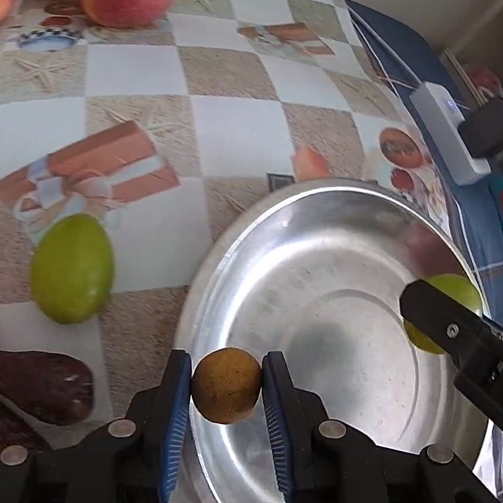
Q1. is the steel bowl at (308, 275) left or right of the dark brown fruit at (51, 386) in this picture?
A. left
B. right
A1. B.

Q2. Which way in the image, up or down, should the robot move the smaller brown fruit at (227, 378) to put it at the steel bowl at (308, 275)?
A. up
B. down
A2. A.

Q3. Horizontal direction for moving the smaller brown fruit at (227, 378) to the larger green pear-shaped fruit at (74, 262)? (left/right)
A. right
B. left
A3. B.

Q4. Assess: is the smaller brown fruit at (227, 378) too wide for a finger spread of 0.009 meters?
A. Yes
B. No
A4. A.

Q5. To place the steel bowl at (308, 275) at the dark brown fruit at (51, 386), would a person move it down or up in the picture?
A. down
B. up
A5. A.

Q6. Quick one: is the smaller brown fruit at (227, 378) farther from the lens than the steel bowl at (308, 275), or closer?
A. closer
B. farther
A6. A.

Q7. To land on the larger green pear-shaped fruit at (74, 262), should the smaller brown fruit at (227, 378) move up or down on screen?
A. down
B. up
A7. B.

